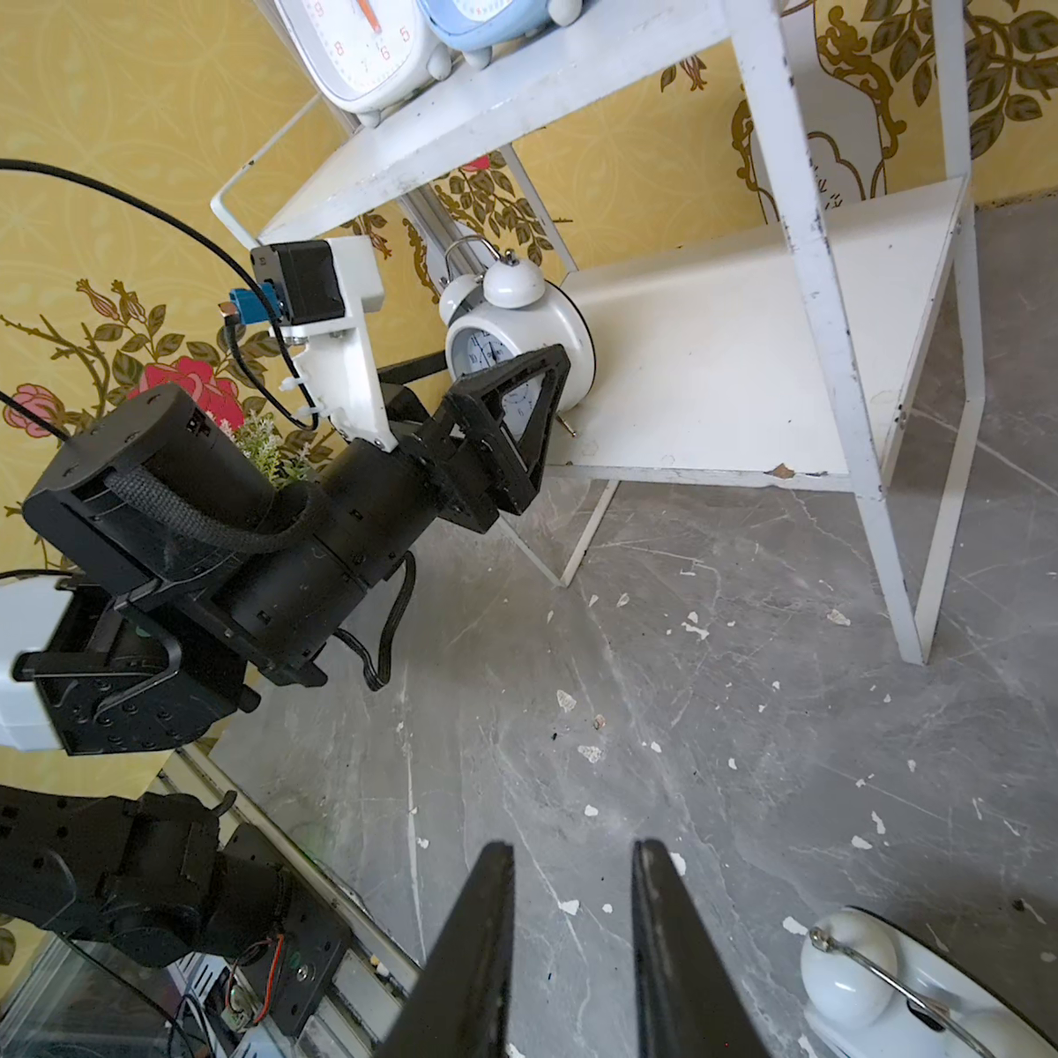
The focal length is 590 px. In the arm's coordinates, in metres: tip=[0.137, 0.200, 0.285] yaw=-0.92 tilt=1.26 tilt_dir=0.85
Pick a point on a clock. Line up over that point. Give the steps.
Clock: at (373, 53)
Where the gripper would land: (824, 1010)
Offset right in the image ≈ -0.066 m
Offset up in the image ≈ 0.337 m
Image right, in the arm's axes = (cos(yaw), sin(yaw)) = (cos(-0.92), sin(-0.92)) = (0.606, -0.796)
Image up, in the arm's axes = (-sin(yaw), cos(yaw)) = (0.796, 0.606)
Move = offset right · image right + offset up · image up = -0.066 · (0.606, -0.796) + 0.337 · (0.796, 0.606) = (0.228, 0.257) m
Target = tip + move = (0.137, 0.200) + (0.228, 0.257) = (0.365, 0.457) m
Distance to move = √(0.228² + 0.257²) = 0.344 m
Already lined up (within 0.02 m)? 0.344 ≥ 0.02, so no
